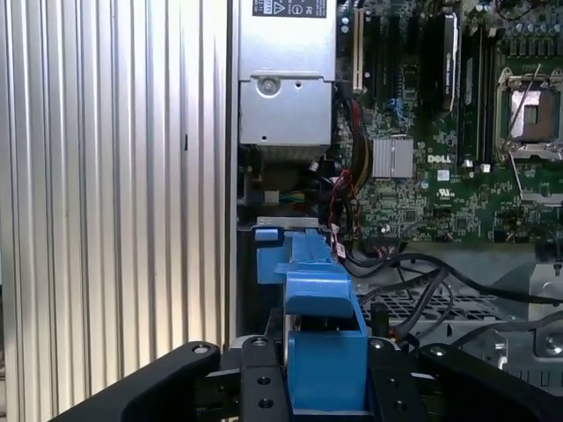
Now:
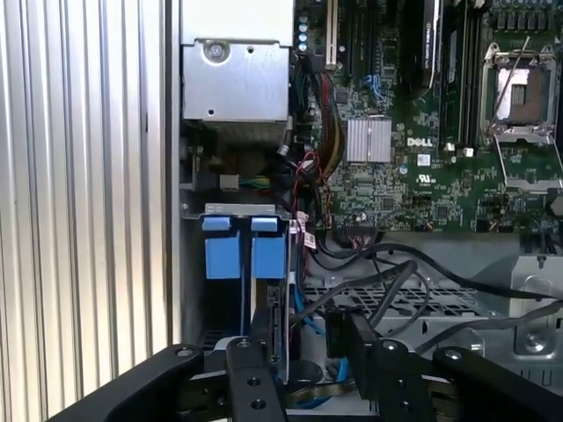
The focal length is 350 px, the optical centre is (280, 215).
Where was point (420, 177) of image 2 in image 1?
[440, 191]
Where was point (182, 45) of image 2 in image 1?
[240, 81]
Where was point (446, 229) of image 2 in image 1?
[465, 239]
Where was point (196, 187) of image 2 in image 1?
[246, 202]
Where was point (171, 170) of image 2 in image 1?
[229, 188]
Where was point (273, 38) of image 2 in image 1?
[318, 74]
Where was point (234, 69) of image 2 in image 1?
[284, 100]
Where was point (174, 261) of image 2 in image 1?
[231, 268]
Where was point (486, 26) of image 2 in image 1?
[499, 53]
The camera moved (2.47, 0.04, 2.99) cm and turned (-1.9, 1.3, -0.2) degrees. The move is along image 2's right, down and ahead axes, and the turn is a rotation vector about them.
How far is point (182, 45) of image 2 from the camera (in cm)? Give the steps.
Same point in image 1: (240, 81)
Lens distortion: small
Corrected for the turn = (240, 81) rotated by (1.9, -1.3, 0.2) degrees = (232, 67)
Parallax in x = 232 − 182 = 50 px
Pixels from centre = 232 − 280 = -48 px
Depth = (focal length × move right − pixels from centre × move ahead) / parallax = (350 × 2.47 − (-48) × 2.99) / 50 = (864.5 − (-143.52)) / 50 = 1008.02 / 50 = 20.2 cm
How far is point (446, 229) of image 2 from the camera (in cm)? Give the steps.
Same point in image 1: (465, 239)
Lens distortion: small
Corrected for the turn = (465, 239) rotated by (1.9, -1.3, 0.2) degrees = (455, 228)
Parallax in x = 455 − 446 = 9 px, too small to triangulate
Depth ≈ 36.4 cm
